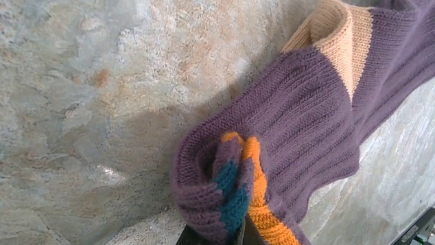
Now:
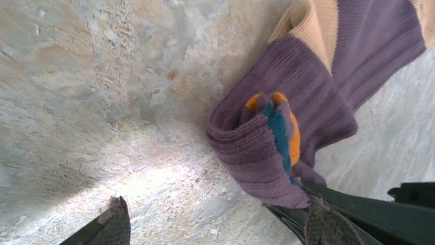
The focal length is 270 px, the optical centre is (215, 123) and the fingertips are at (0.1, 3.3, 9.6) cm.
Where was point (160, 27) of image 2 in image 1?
out of view
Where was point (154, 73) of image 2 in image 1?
[65, 77]
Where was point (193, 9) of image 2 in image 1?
out of view
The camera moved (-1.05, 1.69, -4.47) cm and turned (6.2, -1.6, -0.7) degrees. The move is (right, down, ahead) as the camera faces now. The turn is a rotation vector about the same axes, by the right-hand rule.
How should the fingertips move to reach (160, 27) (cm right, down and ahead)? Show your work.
In image 1: out of view, so can't triangulate
Depth ≈ 11.2 cm
Right of the camera = (x − centre x) × depth / focal length = (160 − 215) × 11.2 / 270 = -2.3 cm
Down from the camera = (y − centre y) × depth / focal length = (27 − 123) × 11.2 / 270 = -4.0 cm
Offset = (right, down, depth) − fingertips = (-2.3, -4.0, 11.2) − (0.1, 3.3, 9.6) = (-2.4, -7.3, 1.6) cm
Between the fingers? no
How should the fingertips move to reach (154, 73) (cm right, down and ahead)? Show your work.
In image 1: (65, 77)
Lens distortion: small
With the camera's turn undone = (65, 77) rotated by (-6.2, 1.6, 0.7) degrees = (77, 105)
Parallax in x = 77 − 154 = -77 px
Pixels from centre = 77 − 215 = -138 px
Depth = (focal length × move right − pixels from centre × move ahead) / parallax = (270 × (-1.05) − (-138) × (-4.47)) / (-77) = (-283.5 − 616.86) / (-77) = -900.36 / (-77) = 11.7 cm
Right of the camera = (x − centre x) × depth / focal length = (154 − 215) × 11.7 / 270 = -2.6 cm
Down from the camera = (y − centre y) × depth / focal length = (73 − 123) × 11.7 / 270 = -2.2 cm
Offset = (right, down, depth) − fingertips = (-2.6, -2.2, 11.7) − (0.1, 3.3, 9.6) = (-2.7, -5.5, 2.1) cm
Between the fingers? no
